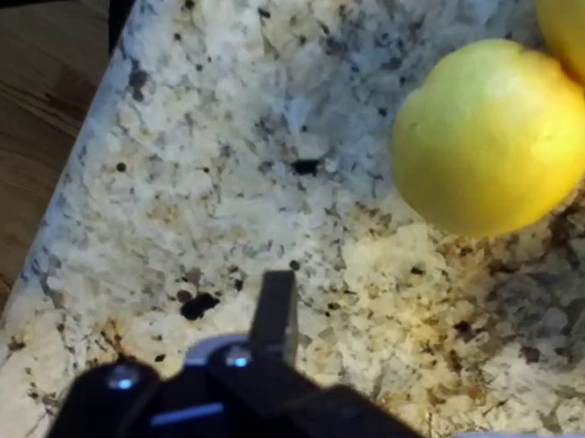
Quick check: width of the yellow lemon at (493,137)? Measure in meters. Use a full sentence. For the yellow lemon at (493,137), the width is 0.06 m.
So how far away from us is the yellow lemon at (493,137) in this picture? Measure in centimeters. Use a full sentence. The yellow lemon at (493,137) has a depth from the camera of 19 cm.
